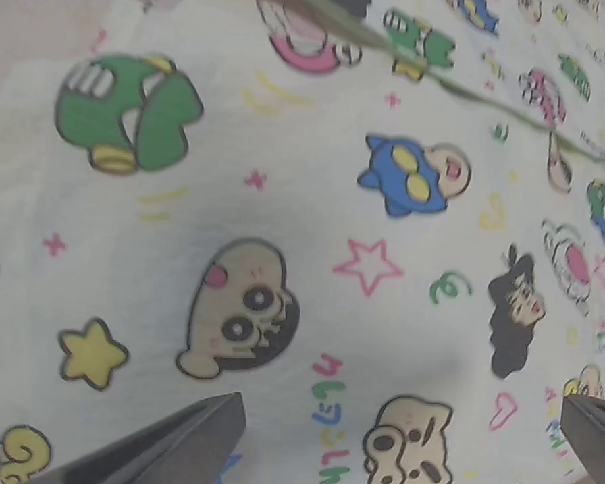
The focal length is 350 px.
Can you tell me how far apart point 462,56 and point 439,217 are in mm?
109

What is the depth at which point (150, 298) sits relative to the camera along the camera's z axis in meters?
0.119

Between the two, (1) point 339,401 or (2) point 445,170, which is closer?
(1) point 339,401

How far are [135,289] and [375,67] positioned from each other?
0.141 m

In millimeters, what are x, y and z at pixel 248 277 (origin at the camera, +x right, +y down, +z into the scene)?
(-19, 12, 129)

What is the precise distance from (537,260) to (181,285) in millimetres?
174

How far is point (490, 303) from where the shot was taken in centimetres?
14.9

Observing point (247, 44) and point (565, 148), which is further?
point (565, 148)

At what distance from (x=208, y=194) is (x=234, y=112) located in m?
0.036

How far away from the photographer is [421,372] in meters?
0.134

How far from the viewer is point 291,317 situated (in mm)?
129

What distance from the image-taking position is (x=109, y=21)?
135mm

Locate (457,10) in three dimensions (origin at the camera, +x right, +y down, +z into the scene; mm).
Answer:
(98, -161, 198)

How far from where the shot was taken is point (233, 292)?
0.126 metres

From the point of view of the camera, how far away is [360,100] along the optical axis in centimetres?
15.4

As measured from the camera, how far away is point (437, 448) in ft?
0.424

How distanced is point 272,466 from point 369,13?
0.205 m

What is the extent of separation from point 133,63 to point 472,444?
21.7 cm

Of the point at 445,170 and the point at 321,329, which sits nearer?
the point at 321,329

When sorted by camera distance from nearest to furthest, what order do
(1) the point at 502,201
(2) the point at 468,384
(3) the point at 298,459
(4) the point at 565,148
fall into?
1. (3) the point at 298,459
2. (2) the point at 468,384
3. (1) the point at 502,201
4. (4) the point at 565,148

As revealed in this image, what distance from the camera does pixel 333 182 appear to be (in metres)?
0.145

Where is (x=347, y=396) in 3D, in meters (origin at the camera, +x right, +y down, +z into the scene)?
(0.015, 0.058, 0.126)

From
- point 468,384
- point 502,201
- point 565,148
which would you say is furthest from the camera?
point 565,148
